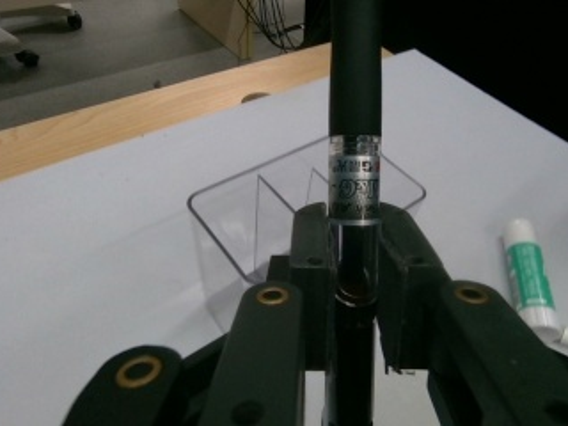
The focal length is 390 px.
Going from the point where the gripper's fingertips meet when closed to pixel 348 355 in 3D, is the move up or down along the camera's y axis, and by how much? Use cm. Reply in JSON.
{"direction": "down", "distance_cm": 2.4}

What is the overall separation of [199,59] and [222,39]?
6.88 inches

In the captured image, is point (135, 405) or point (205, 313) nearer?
point (135, 405)

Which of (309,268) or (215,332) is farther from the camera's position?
(215,332)

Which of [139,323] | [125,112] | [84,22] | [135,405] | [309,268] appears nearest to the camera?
[135,405]

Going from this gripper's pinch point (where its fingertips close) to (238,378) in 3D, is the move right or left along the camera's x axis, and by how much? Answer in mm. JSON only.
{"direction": "left", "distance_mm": 23}

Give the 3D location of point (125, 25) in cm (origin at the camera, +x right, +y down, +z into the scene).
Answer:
(-71.3, -84.5, 177.5)

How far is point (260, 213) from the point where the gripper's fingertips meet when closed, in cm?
11.6

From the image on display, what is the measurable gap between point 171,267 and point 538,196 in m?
0.346

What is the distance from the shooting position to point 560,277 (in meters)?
0.300

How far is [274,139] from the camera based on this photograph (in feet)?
1.262

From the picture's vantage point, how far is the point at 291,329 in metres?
0.062

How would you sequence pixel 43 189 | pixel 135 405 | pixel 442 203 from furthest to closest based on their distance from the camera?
pixel 442 203 > pixel 43 189 > pixel 135 405

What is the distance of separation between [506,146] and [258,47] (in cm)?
148.6

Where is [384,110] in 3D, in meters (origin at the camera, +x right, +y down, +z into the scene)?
(0.116, -0.117, 0.436)

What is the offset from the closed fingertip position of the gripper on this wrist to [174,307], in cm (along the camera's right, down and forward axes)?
(-8.9, 5.6, 14.9)

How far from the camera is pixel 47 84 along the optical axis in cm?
144.0

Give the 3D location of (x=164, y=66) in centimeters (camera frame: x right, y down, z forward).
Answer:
(-48.0, -59.1, 158.3)

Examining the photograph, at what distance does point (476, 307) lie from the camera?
64mm

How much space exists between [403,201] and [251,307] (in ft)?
0.631

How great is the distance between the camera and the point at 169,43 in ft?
5.588

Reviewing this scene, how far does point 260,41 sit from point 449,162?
1543mm

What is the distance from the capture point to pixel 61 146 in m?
0.383

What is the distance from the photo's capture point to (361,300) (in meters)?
0.084

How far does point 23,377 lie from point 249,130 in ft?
0.872

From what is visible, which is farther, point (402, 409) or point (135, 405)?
point (402, 409)

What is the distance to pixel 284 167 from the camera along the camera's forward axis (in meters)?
0.220
